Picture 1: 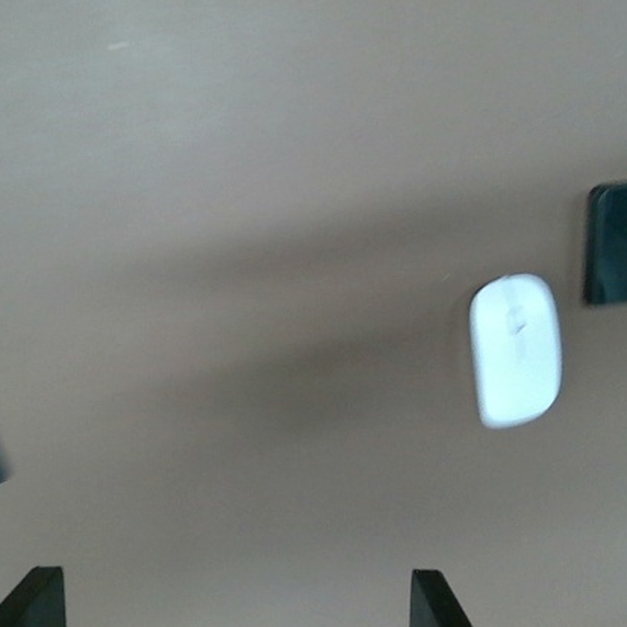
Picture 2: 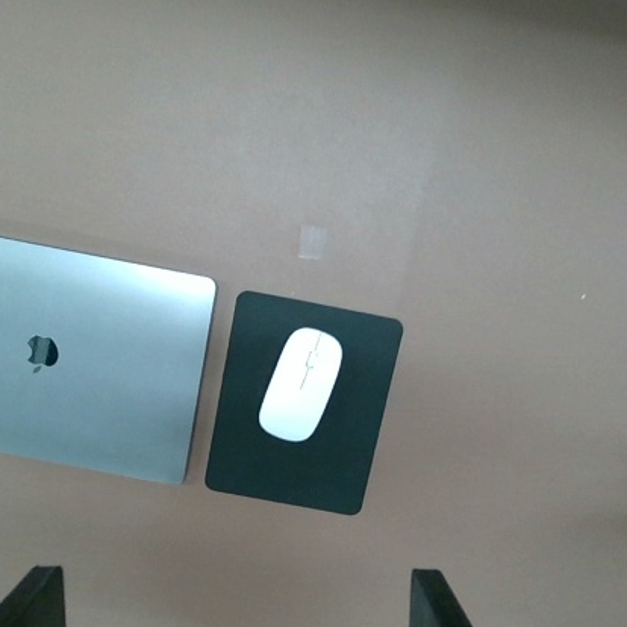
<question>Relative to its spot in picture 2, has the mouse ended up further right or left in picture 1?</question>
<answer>Right</answer>
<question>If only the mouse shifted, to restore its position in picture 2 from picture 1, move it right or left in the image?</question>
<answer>Left</answer>
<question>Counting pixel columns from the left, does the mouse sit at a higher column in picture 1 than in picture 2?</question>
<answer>Yes</answer>
